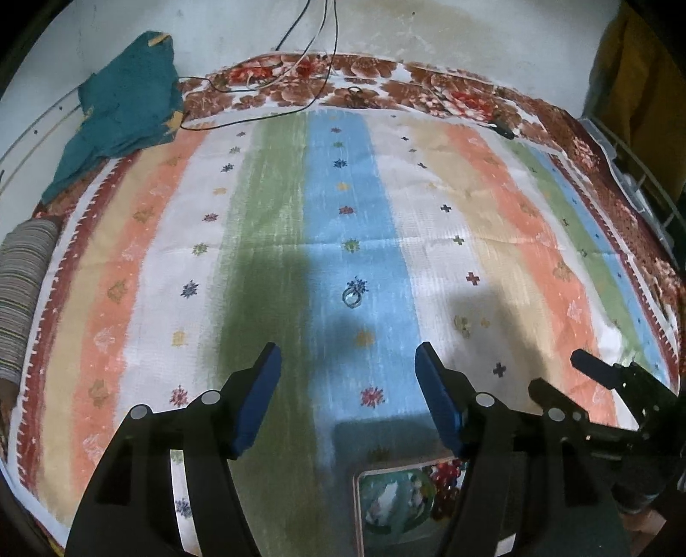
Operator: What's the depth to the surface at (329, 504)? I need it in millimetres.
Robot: 166 millimetres
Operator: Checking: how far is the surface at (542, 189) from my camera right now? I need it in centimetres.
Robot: 45.6 centimetres
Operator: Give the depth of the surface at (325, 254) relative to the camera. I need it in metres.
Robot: 0.308 metres
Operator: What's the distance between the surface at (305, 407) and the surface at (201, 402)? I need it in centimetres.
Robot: 16.0 centimetres
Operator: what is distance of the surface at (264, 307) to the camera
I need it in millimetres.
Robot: 264 millimetres
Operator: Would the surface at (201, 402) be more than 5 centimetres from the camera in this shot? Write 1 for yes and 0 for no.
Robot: 1
